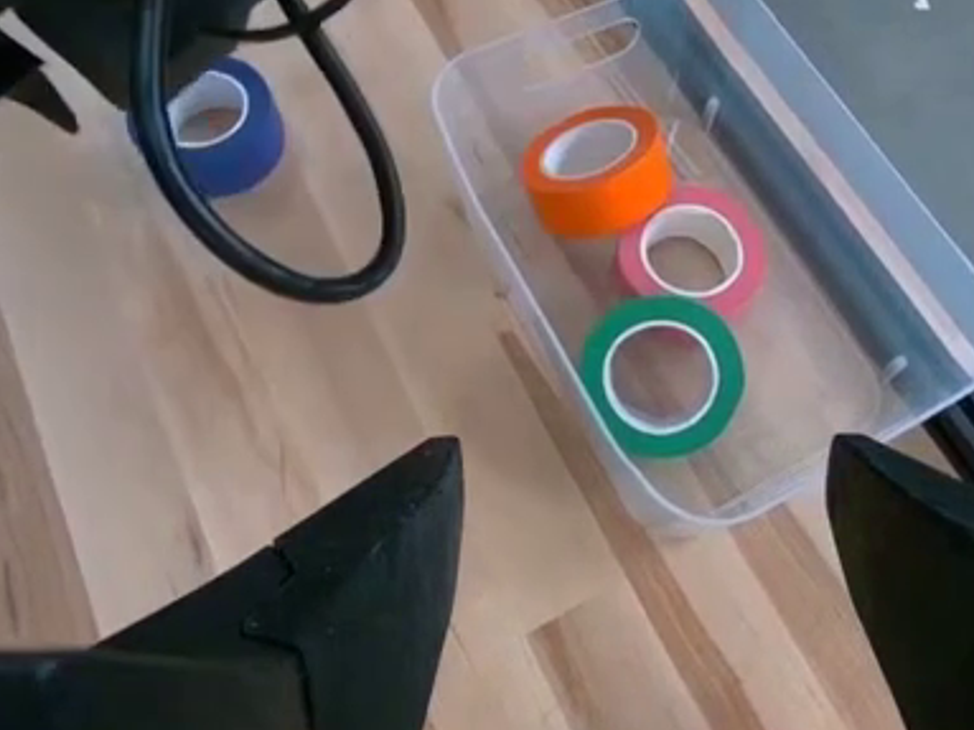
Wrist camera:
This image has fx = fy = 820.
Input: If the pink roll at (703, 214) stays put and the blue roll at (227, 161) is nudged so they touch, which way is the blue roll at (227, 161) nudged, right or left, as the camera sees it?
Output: right
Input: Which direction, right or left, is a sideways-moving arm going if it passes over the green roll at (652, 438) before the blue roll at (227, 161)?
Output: left
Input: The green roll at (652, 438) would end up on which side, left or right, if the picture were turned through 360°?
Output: right
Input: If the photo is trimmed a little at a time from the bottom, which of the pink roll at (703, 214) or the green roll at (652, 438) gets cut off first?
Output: the green roll
